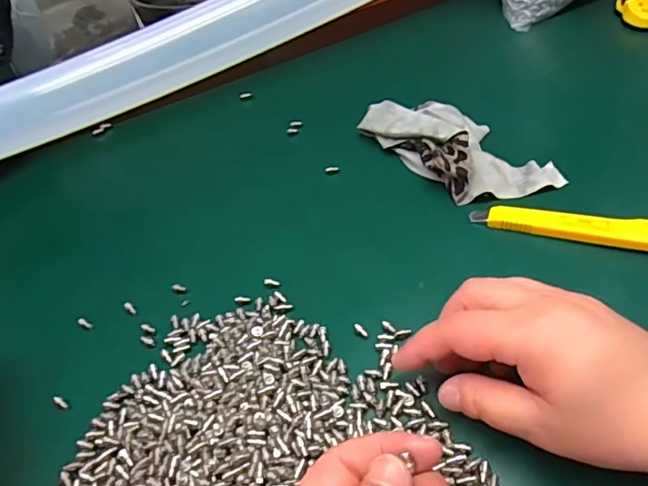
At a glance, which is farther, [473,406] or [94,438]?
[94,438]

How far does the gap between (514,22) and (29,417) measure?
558 millimetres

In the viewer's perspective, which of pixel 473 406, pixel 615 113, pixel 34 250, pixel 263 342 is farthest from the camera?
pixel 615 113

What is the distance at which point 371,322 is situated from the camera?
1.073 ft

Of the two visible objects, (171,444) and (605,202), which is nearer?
(171,444)

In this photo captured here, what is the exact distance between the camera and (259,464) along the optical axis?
270mm

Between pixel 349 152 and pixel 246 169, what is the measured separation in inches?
3.43

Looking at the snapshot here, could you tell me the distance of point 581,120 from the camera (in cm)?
61.3

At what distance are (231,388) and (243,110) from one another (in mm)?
299

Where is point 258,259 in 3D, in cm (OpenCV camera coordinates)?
(-4.5, 1.2, 38.0)

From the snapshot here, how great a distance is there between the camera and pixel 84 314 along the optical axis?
1.205ft

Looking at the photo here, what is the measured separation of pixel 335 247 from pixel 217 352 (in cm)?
10.9

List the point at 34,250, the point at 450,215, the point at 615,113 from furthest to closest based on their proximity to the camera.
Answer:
the point at 615,113
the point at 34,250
the point at 450,215

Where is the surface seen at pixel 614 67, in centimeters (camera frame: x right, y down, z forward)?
(31.6, -19.1, 57.0)

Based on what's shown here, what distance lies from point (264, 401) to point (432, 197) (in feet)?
0.639

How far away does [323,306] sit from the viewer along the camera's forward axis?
0.342 metres

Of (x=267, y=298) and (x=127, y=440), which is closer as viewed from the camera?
(x=127, y=440)

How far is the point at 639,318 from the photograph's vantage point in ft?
1.980

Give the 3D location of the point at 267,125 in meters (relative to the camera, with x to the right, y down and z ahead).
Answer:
(-0.051, -0.106, 0.493)

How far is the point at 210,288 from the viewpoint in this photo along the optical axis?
1.207 ft

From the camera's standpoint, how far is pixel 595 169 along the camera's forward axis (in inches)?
24.32

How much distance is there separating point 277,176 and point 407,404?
22.7 centimetres

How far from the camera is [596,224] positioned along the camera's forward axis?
34.2 cm
